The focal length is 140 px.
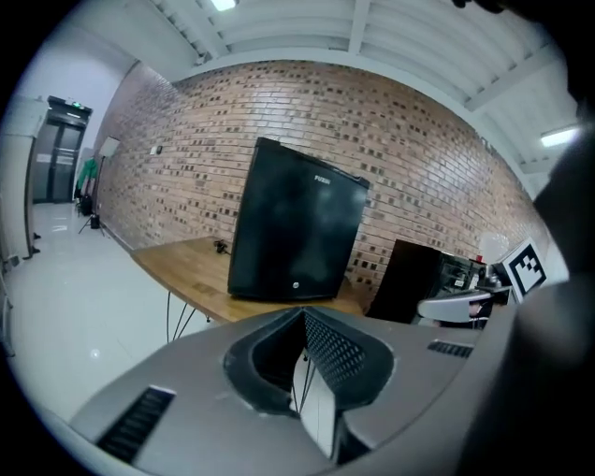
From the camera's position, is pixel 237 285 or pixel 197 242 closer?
pixel 237 285

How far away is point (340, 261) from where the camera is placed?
50.5 centimetres

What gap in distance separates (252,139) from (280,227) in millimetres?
945

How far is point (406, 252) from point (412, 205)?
0.470 metres

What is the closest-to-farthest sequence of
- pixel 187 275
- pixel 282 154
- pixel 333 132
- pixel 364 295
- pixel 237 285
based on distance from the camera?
pixel 282 154 < pixel 237 285 < pixel 187 275 < pixel 333 132 < pixel 364 295

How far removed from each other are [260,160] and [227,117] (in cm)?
112.9

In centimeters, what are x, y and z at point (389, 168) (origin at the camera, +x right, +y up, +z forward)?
(66.2, 49.5, 84.0)

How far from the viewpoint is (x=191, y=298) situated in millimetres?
351

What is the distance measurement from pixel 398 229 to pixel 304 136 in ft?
3.161

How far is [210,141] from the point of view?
0.964m

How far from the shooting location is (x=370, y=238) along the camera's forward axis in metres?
0.934

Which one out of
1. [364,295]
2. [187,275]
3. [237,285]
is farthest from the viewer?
[364,295]

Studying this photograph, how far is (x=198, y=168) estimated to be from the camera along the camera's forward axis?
39.80 inches

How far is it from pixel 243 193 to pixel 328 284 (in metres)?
0.426

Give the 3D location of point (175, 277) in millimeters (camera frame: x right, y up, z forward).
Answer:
(-435, -144, 407)

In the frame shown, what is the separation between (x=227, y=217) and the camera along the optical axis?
103.8 centimetres

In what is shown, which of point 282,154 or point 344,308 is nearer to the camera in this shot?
point 282,154

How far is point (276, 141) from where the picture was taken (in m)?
0.339

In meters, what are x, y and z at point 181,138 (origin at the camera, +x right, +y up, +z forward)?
(-1.160, 0.976, 0.990)

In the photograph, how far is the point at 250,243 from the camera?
385 millimetres

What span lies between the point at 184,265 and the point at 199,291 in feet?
0.652

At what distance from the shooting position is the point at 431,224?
0.854m

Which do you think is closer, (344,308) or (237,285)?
(237,285)
